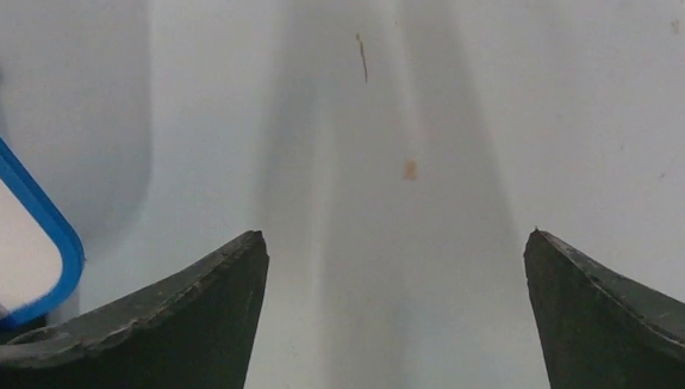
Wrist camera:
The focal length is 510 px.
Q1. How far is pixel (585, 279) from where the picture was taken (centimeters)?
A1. 10 centimeters.

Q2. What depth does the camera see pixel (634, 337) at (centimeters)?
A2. 8 centimeters.

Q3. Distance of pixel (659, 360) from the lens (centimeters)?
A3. 7 centimeters.

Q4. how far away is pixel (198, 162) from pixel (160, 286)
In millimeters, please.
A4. 122 millimeters.

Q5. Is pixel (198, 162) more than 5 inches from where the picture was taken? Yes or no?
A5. Yes.

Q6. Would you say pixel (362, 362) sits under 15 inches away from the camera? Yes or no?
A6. Yes.

